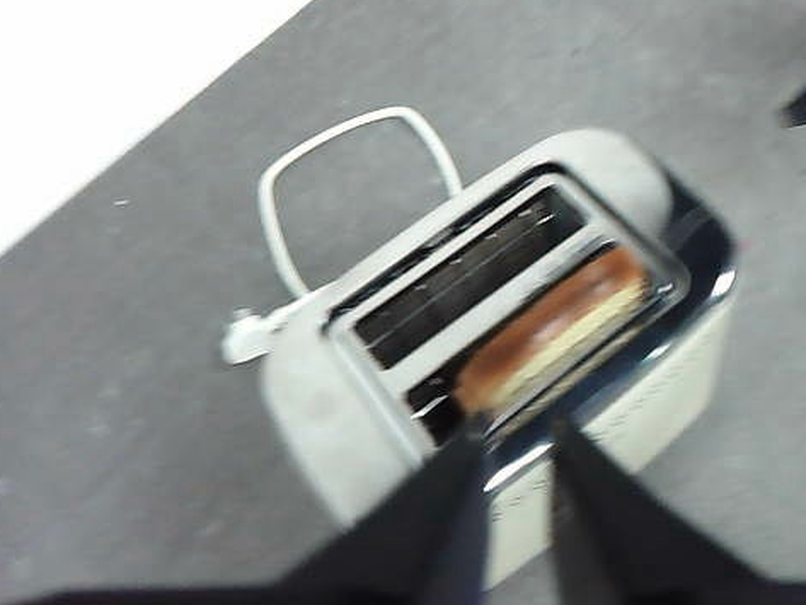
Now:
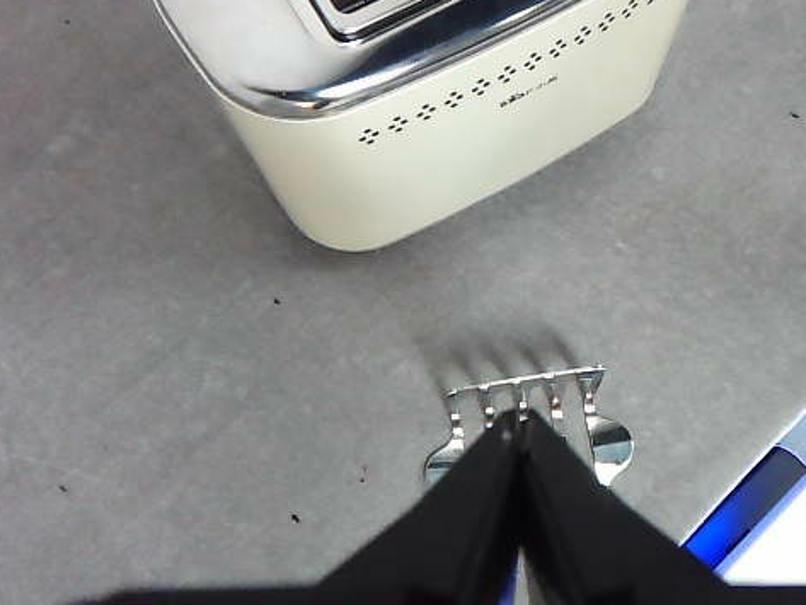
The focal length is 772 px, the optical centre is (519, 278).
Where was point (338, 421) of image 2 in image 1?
out of view
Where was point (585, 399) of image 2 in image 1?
out of view
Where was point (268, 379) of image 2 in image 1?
out of view
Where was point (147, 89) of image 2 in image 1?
[280, 461]
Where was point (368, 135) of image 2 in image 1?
hidden
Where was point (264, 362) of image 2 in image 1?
out of view
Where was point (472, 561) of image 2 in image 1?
on the gripper
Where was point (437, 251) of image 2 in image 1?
[545, 575]
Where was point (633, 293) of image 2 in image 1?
hidden
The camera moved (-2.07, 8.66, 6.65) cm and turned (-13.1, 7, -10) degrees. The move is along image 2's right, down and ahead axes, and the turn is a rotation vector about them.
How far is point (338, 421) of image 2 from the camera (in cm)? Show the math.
In image 1: out of view, so can't triangulate
Estimated depth ≈ 43.5 cm
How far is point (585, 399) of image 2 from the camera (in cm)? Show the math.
In image 1: out of view, so can't triangulate
Estimated depth ≈ 44.7 cm
